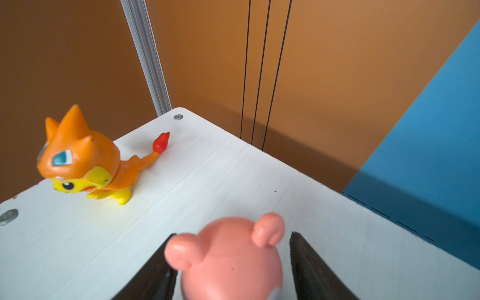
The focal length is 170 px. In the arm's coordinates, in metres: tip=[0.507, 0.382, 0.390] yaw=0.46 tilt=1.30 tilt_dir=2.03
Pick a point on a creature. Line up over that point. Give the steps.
Creature: at (227, 259)
Going straight down, the gripper lands at: (232, 241)
Error right in the image: about -0.003 m
Error up in the image: about -0.017 m
Image right, in the arm's axes = (cos(yaw), sin(yaw)) = (cos(0.46), sin(0.46)) = (0.896, 0.444)
Image up, in the arm's axes = (-sin(yaw), cos(yaw)) = (-0.444, 0.896)
Move = error right * image right + error up * image up = -0.003 * (0.896, 0.444) + (-0.017) * (-0.444, 0.896) = (0.005, -0.017) m
New position = tip + move = (0.507, 0.382) + (0.005, -0.017) = (0.512, 0.365) m
Length of the move = sqrt(0.005^2 + (-0.017)^2) = 0.018 m
Lined up to begin with (within 0.02 m)? 0.018 < 0.02, so yes
